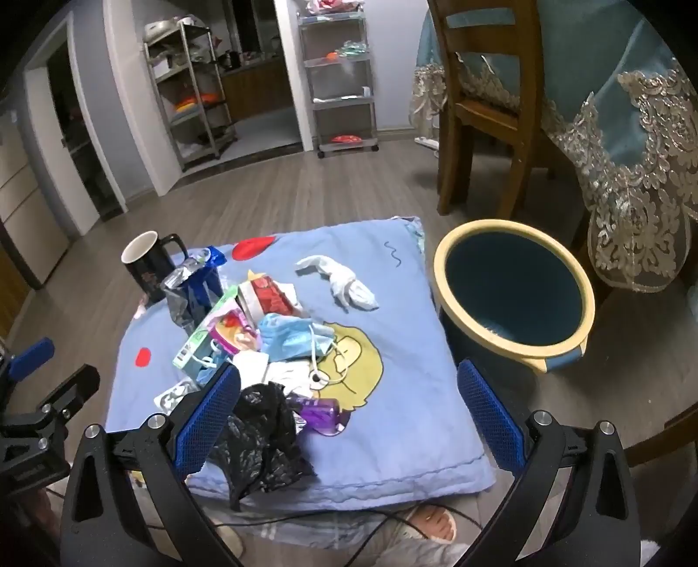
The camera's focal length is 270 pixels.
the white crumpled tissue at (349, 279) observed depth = 35 centimeters
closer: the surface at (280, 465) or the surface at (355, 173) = the surface at (280, 465)
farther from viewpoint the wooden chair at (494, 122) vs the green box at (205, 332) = the wooden chair
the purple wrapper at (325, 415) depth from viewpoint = 24 centimeters
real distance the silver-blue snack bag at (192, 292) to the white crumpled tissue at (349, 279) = 20 centimeters
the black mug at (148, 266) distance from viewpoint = 35 centimeters
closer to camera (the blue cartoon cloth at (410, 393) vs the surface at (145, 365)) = the blue cartoon cloth at (410, 393)
